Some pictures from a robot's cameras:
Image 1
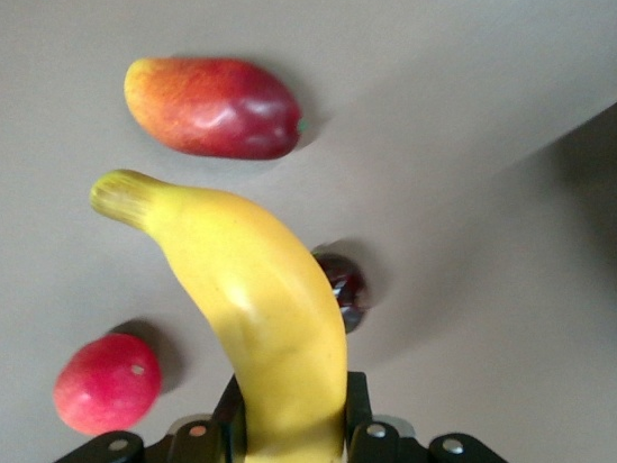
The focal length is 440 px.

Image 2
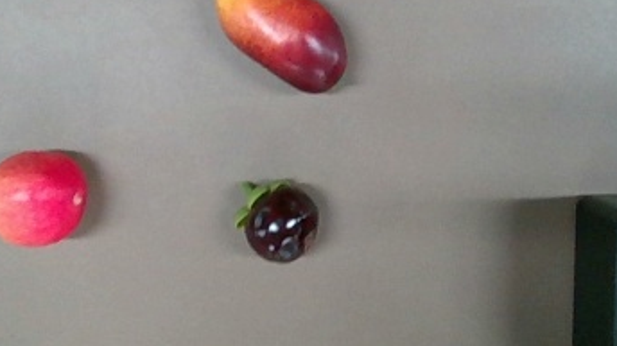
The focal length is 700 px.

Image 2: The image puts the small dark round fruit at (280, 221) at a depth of 53 cm.
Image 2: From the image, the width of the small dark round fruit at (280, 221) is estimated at 6 cm.
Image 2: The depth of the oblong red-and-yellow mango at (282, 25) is 51 cm.
